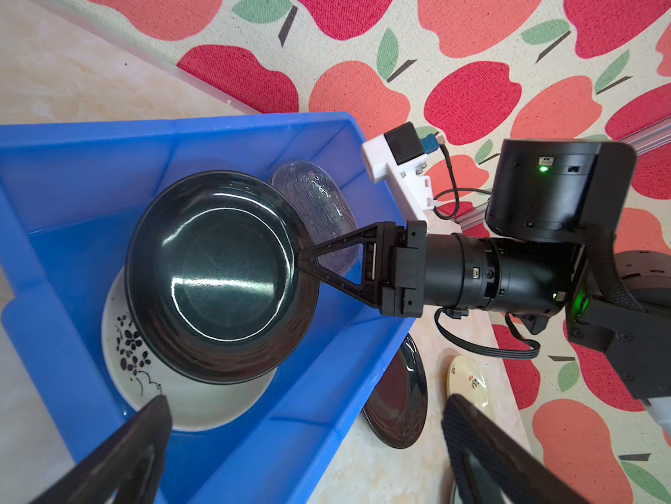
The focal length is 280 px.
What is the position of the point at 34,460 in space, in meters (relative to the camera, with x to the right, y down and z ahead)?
(-0.182, 0.118, 0.155)

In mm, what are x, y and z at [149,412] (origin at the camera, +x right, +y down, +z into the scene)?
(-55, 44, 79)

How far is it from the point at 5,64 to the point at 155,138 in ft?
0.561

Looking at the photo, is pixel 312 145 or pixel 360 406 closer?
pixel 360 406

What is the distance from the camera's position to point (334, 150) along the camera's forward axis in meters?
0.385

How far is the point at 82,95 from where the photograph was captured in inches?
9.35

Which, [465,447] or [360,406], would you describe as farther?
[360,406]

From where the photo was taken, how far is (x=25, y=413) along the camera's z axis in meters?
0.157

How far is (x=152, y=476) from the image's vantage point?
0.260 feet

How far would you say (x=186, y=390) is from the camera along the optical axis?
0.700ft

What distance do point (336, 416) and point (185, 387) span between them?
12.0cm

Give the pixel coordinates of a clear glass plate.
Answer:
[317,196]

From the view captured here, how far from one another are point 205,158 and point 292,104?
0.252 metres

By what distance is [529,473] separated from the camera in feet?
0.219

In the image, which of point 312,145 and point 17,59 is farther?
point 312,145

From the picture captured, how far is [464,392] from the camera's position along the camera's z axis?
20.83 inches

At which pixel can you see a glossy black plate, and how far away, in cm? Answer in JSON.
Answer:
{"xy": [217, 270], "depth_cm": 21.7}

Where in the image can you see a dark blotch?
(139, 349)

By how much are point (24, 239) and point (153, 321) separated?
7.9 cm

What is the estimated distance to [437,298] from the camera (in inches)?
9.05
